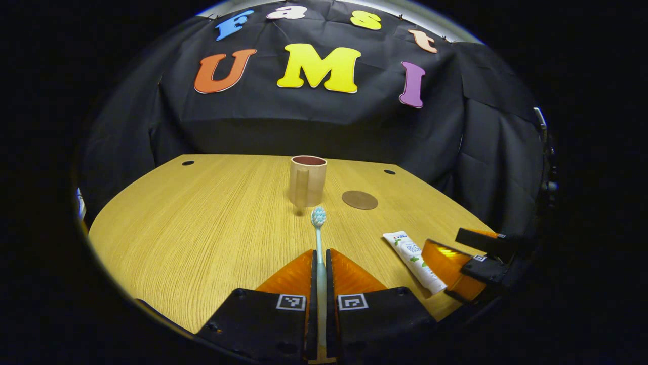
Operator: Let me know the depth of the surface at [417, 220].
Robot: 12.5 inches.
Operator: Depth reading at the surface at [312, 287]?
Robot: 3.1 inches.
Operator: Nearer to camera: the surface at [329, 197], or the surface at [409, 84]?
Robot: The surface at [329, 197].
Operator: How far off is the surface at [268, 197] from whoever took this picture?
Robot: 13.2 inches.
